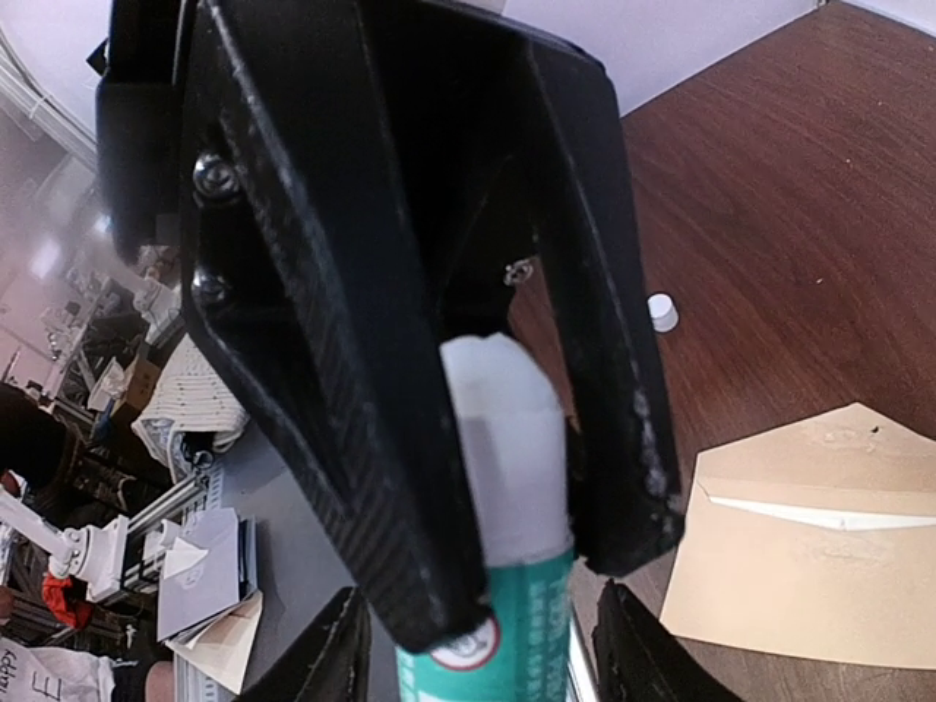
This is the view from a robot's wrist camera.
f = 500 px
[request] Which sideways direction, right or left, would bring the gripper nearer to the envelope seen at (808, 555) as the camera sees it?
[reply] Right
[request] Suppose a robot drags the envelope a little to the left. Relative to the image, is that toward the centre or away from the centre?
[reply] Toward the centre
